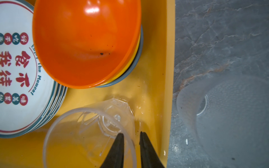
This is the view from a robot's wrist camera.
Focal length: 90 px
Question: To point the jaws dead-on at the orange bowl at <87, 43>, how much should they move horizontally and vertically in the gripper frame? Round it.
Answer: 0.05 metres to the left, 0.08 metres up

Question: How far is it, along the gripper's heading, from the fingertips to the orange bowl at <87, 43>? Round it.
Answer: 0.06 metres

